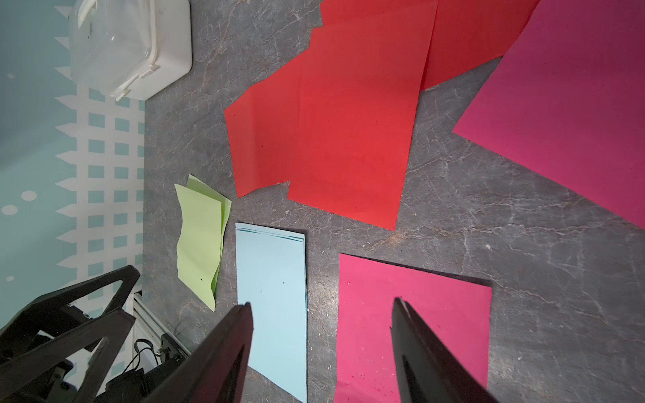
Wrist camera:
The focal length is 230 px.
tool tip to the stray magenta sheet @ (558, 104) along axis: 4.6 inches
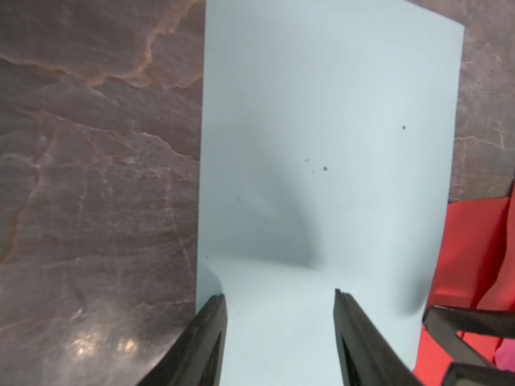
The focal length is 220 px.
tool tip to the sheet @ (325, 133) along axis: 1.7 inches
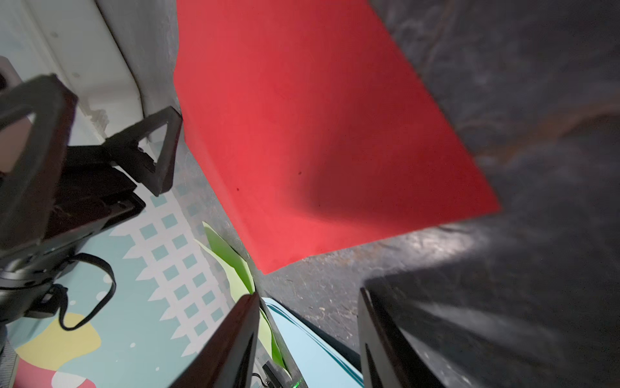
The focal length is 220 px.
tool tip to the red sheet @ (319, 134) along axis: 0.6 inches
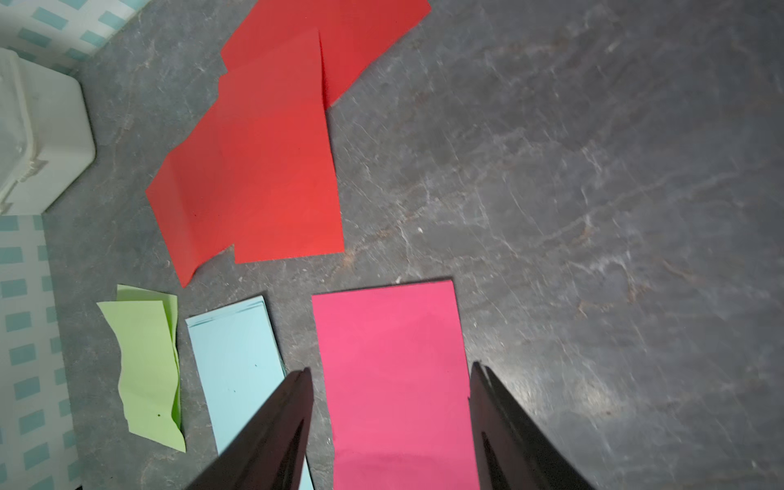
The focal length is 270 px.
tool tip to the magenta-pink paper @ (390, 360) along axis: 4.7 inches
